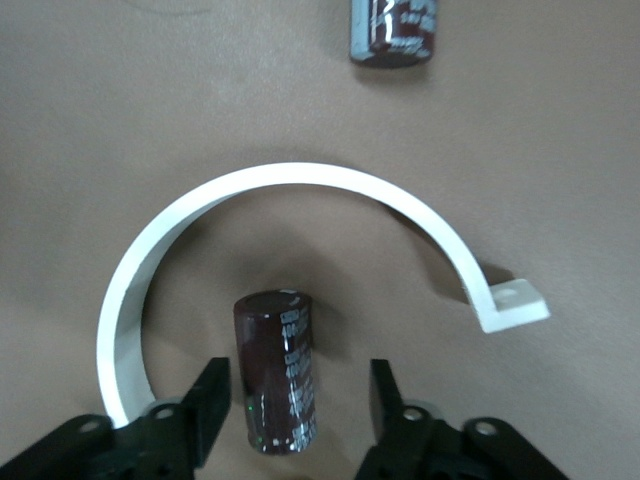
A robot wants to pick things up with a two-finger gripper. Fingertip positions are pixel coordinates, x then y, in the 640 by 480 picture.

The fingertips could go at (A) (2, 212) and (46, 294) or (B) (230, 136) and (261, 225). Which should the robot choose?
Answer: B

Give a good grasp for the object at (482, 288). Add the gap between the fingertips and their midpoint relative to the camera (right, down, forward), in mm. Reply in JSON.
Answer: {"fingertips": [[259, 135], [284, 212]], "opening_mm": 32, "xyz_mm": [-20, -28, 154]}

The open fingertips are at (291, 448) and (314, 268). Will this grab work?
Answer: Yes

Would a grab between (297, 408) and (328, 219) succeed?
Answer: No

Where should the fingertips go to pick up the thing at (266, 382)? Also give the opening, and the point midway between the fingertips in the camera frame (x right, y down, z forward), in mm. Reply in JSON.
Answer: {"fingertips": [[221, 363], [337, 358]], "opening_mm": 51, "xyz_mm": [-19, 51, 168]}

